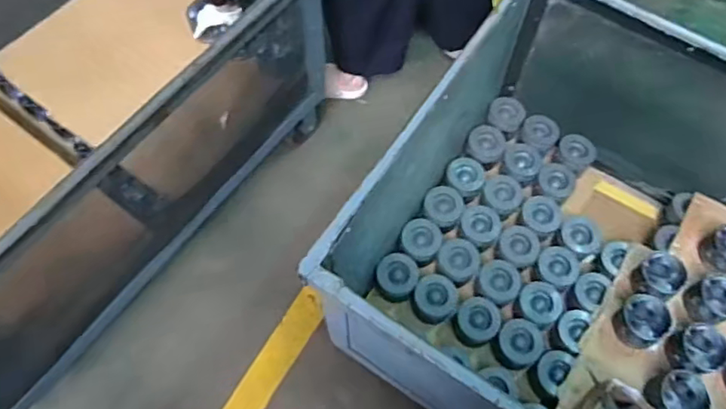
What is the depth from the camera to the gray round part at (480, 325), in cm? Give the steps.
Edge pixels: (477, 297), (477, 348)
True size across the view ≈ 10.7 cm
Size in the image = 348 - 297 = 51 px
Focal length ≈ 570 px
Depth = focal length · true size / size in the image = 570 · 10.7 / 51 = 119.6 cm
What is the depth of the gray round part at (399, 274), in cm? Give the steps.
Edge pixels: (395, 252), (395, 303)
True size across the view ≈ 10.9 cm
Size in the image = 303 - 252 = 51 px
Depth = focal length · true size / size in the image = 570 · 10.9 / 51 = 121.8 cm
